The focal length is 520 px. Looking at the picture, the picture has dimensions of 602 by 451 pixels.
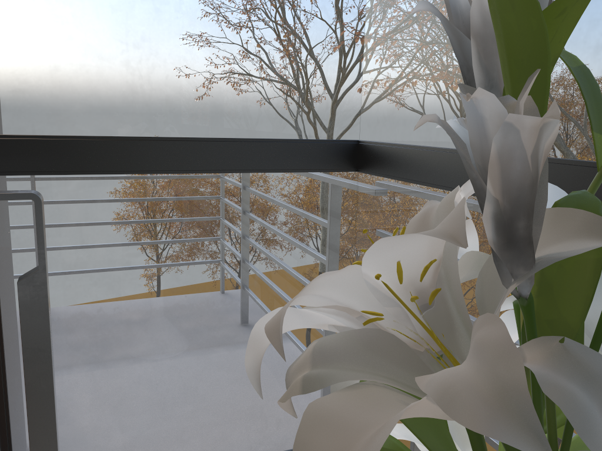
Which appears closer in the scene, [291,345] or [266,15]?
[291,345]

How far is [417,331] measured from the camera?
332 millimetres

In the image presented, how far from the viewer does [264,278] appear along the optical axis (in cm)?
703

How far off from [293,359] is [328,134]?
1685 centimetres

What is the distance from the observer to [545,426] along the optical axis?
0.44 meters

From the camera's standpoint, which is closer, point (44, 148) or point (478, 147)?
point (478, 147)

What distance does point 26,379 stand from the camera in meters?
1.02

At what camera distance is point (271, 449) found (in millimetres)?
5692

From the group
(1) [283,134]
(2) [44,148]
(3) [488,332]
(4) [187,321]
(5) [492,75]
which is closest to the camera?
(3) [488,332]

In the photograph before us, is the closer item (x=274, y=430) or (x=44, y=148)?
(x=44, y=148)

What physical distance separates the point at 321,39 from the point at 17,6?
6.96 feet

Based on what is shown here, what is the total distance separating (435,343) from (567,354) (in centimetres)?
13

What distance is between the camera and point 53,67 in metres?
3.28

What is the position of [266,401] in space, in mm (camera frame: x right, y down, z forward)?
(-414, 2146, 6171)

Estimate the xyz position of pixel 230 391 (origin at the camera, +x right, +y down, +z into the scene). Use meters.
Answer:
(-0.84, 2.05, 6.23)

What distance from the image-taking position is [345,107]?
13.9 feet

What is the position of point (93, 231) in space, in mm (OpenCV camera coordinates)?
(-1359, 75, 3419)

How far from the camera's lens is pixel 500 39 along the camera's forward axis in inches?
11.5

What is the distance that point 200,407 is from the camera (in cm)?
589

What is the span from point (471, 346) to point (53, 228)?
3.50m

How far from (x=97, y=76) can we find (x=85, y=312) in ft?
12.4

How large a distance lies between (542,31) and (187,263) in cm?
709

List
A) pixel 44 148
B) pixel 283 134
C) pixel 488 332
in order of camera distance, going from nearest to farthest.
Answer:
pixel 488 332 → pixel 44 148 → pixel 283 134
